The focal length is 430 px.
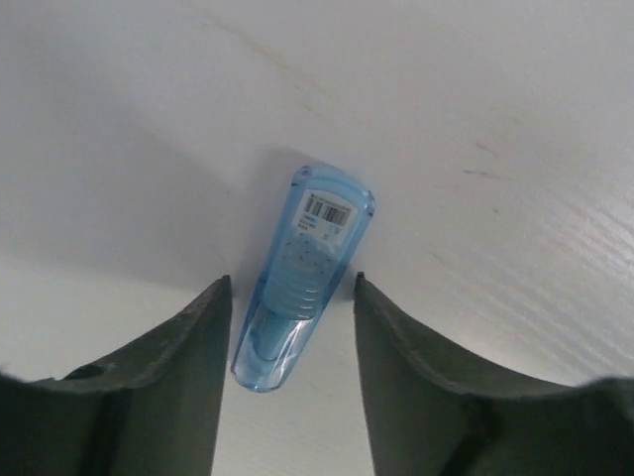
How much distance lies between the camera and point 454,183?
0.138 meters

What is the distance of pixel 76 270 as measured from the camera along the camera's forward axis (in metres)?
0.144

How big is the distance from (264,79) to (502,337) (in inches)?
4.78

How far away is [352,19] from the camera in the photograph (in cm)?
12.0

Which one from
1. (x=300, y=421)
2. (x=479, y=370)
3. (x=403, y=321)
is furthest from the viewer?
(x=300, y=421)

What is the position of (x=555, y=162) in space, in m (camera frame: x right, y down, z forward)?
(0.074, -0.024, 0.136)

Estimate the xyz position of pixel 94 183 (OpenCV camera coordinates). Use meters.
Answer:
(-0.072, -0.017, 0.134)

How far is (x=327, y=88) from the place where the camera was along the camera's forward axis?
0.127 m

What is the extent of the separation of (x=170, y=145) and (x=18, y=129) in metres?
0.047

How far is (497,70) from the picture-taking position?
0.126 m

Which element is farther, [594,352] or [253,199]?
[594,352]

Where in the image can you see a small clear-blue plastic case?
(315, 238)

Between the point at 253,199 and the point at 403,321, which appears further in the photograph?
the point at 253,199

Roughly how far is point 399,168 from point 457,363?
72 mm

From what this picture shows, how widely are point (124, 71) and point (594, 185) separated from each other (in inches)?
5.89

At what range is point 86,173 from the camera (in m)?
0.132

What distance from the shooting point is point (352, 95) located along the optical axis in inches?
5.01

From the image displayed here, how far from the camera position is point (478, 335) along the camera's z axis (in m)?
0.157
